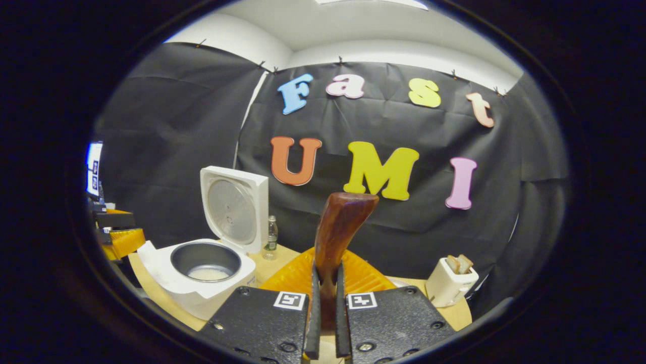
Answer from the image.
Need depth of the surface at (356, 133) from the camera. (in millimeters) approx. 802 millimeters
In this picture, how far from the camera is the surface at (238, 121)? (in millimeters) approx. 941 millimeters
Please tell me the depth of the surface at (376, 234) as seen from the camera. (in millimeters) approx. 764 millimeters
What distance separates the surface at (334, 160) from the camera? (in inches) approx. 32.5 inches
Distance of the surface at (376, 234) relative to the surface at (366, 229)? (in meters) approx. 0.060 meters
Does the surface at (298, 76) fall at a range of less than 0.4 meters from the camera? no
